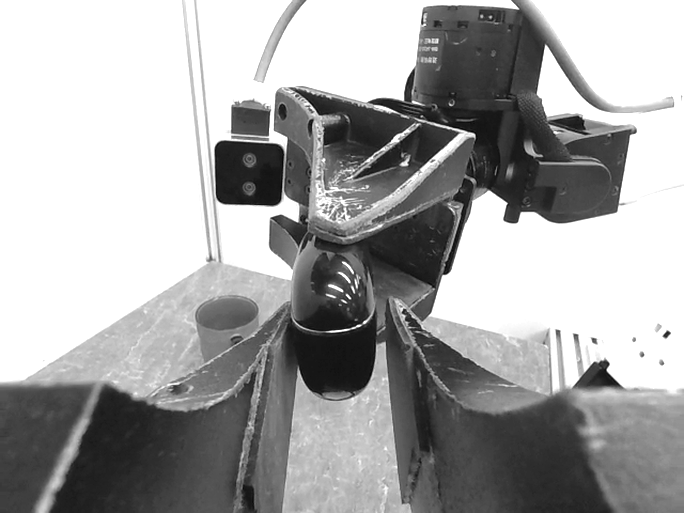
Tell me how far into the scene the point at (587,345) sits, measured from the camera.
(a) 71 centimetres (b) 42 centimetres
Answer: a
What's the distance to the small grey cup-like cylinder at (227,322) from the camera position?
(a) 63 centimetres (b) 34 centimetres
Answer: a
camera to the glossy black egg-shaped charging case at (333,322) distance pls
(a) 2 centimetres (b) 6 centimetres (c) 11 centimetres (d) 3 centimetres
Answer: c
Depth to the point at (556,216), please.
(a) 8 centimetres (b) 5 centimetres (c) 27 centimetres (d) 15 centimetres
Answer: c
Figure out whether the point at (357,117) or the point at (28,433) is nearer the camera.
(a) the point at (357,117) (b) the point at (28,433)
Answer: b
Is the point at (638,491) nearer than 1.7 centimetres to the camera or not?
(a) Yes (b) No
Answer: b
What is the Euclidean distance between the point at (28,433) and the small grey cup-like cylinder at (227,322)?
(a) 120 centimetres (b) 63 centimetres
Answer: b
